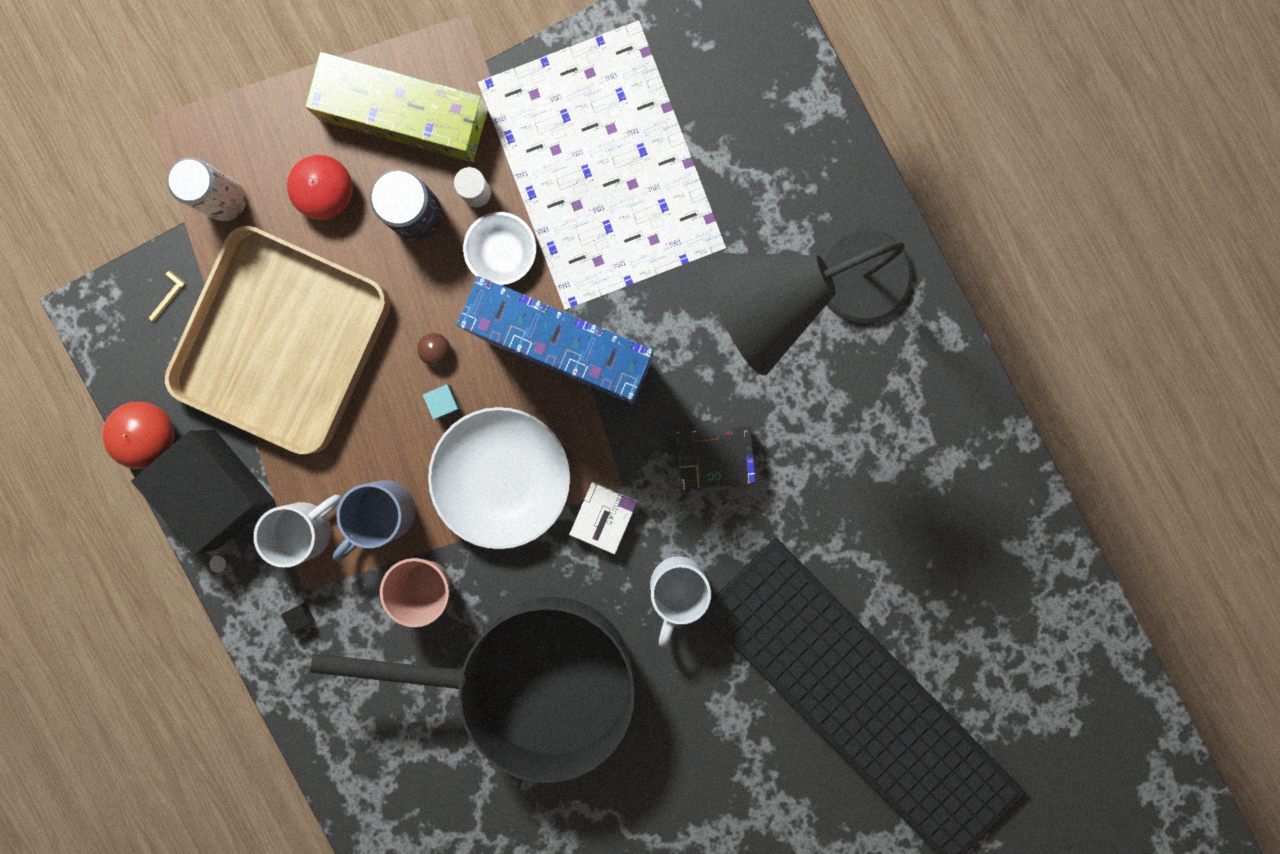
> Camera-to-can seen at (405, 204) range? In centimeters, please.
about 154 centimeters
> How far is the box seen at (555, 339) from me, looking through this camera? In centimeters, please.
about 139 centimeters
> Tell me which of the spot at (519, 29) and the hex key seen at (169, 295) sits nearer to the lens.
the hex key seen at (169, 295)
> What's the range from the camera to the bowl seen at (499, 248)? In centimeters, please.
about 165 centimeters
